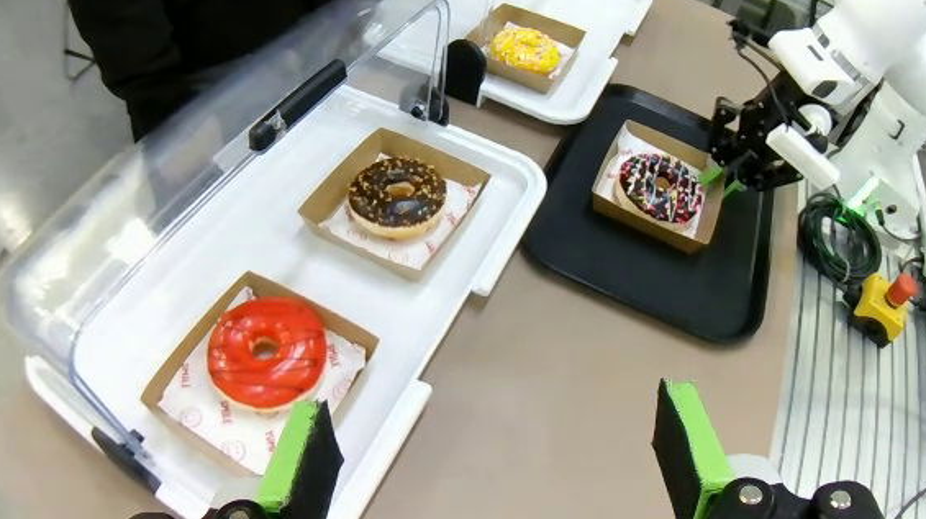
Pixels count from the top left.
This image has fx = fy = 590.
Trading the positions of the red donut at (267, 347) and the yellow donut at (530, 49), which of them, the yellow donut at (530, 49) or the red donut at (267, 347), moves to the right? the red donut
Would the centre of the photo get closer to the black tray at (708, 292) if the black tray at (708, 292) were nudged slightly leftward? yes
